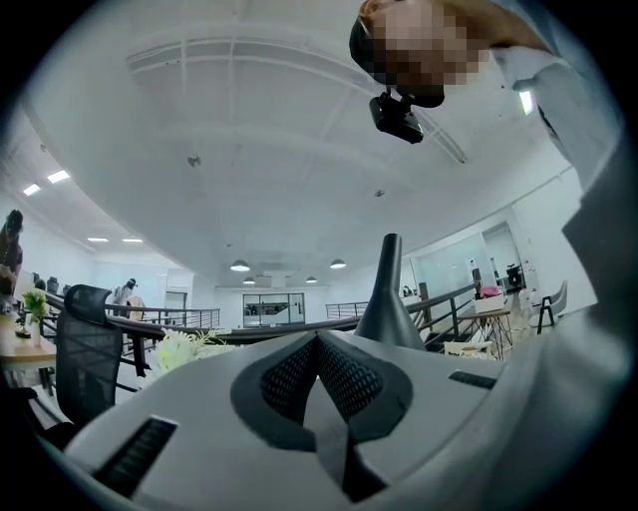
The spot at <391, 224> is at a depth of 4.14 metres.
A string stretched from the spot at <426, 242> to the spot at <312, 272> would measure 5.42 metres.
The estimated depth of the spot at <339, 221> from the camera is 4.44 metres.
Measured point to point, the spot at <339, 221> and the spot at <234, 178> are 2.99 metres apart.
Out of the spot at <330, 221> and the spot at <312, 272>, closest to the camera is the spot at <330, 221>.
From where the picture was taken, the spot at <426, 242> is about 3.29 metres away.
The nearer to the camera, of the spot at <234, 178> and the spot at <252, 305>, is the spot at <234, 178>.
